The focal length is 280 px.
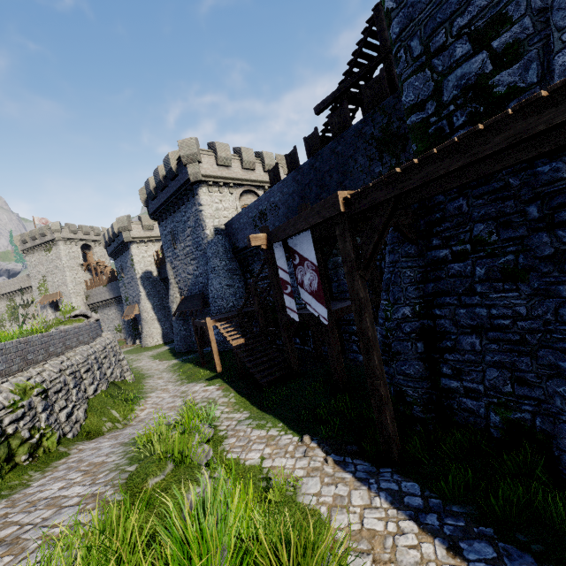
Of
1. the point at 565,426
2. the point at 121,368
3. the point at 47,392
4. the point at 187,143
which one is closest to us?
the point at 565,426

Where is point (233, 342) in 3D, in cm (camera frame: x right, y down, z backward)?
(-257, 307, -1454)

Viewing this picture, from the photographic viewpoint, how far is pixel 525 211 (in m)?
5.41

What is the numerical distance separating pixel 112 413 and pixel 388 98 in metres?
16.3

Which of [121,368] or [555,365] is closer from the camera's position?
[555,365]

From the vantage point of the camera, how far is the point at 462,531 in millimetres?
4414

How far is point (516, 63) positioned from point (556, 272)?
4.06 metres

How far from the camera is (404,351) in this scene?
7305mm

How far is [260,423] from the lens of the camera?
9.07 metres

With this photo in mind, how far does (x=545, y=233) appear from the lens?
16.9 feet

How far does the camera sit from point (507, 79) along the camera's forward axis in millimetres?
5574

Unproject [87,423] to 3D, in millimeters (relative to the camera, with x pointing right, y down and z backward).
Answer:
(-7381, 5305, -10711)

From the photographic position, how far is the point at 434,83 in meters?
6.75

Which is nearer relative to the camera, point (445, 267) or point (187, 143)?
point (445, 267)

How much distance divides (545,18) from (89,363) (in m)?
17.4

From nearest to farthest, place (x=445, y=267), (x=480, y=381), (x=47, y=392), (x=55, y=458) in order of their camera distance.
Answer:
(x=480, y=381), (x=445, y=267), (x=55, y=458), (x=47, y=392)

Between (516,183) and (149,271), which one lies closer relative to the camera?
(516,183)

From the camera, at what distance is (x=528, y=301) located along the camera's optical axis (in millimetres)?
5402

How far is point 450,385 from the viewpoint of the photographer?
21.6 ft

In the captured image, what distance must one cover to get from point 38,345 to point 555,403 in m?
14.5

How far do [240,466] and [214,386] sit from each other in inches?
276

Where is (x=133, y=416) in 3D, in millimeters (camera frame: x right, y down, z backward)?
(-6468, 5743, -12211)

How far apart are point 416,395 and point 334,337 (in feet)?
11.8
